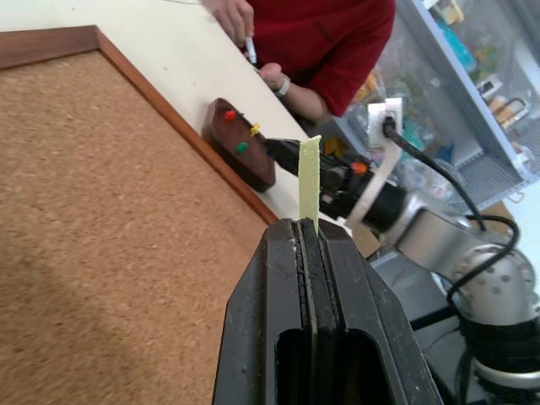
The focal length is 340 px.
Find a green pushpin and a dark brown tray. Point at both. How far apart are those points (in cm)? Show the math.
Green pushpin: pixel (240, 149), depth ≈ 31.9 cm
Dark brown tray: pixel (254, 164), depth ≈ 33.2 cm
Gap in the image plane ≈ 1.8 cm
Depth gap = 33.2 − 31.9 = 1.3 cm
Distance = √(gap in the image plane² + depth gap²) = √(1.8² + 1.3²) = 2.2 cm
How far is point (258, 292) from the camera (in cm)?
6.8
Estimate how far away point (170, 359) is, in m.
0.15
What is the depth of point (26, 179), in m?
0.14
